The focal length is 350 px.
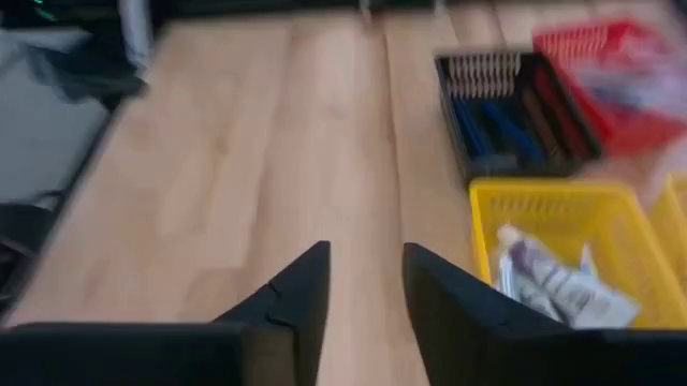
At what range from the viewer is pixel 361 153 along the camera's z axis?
35.7 cm

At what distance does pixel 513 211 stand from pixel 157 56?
0.489 m

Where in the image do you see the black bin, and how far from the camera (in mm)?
(513, 116), 365 mm

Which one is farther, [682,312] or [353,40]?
[353,40]

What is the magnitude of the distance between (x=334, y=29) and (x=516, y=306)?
19.42 inches

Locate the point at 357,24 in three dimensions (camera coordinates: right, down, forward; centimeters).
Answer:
(2.4, -24.1, 48.9)

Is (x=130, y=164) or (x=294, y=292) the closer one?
(x=294, y=292)

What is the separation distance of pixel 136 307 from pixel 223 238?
8.6 centimetres

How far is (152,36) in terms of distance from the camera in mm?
508

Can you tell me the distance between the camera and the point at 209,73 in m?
0.450

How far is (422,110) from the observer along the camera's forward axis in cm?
38.4

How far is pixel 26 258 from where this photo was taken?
0.303 metres

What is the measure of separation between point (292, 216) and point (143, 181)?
166 millimetres

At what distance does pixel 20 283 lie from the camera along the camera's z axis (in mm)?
297

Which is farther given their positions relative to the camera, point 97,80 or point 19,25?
point 19,25

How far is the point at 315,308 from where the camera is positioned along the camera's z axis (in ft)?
0.258

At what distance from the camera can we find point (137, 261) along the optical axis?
0.306m

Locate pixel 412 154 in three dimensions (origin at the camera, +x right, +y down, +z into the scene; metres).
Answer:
(0.073, -0.040, 0.352)
